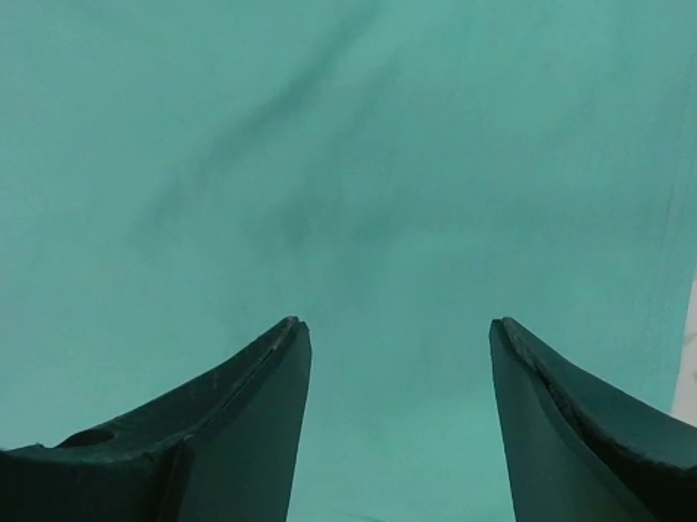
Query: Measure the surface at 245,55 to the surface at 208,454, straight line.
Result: The 3D distance between the surface at 245,55 and the surface at 208,454 comes to 6.9 in.
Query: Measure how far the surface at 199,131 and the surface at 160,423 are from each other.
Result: The vector from the surface at 199,131 to the surface at 160,423 has a length of 6.4 in.
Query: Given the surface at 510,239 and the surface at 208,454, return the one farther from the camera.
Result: Of the surface at 510,239 and the surface at 208,454, the more distant from the viewpoint is the surface at 510,239.
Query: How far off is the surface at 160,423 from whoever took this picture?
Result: The distance between the camera and the surface at 160,423 comes out to 3.3 in.
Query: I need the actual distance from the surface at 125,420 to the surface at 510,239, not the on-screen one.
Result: From the surface at 125,420 to the surface at 510,239 it is 7.0 in.
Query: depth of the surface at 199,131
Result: The estimated depth of the surface at 199,131 from the camera is 9.0 in.
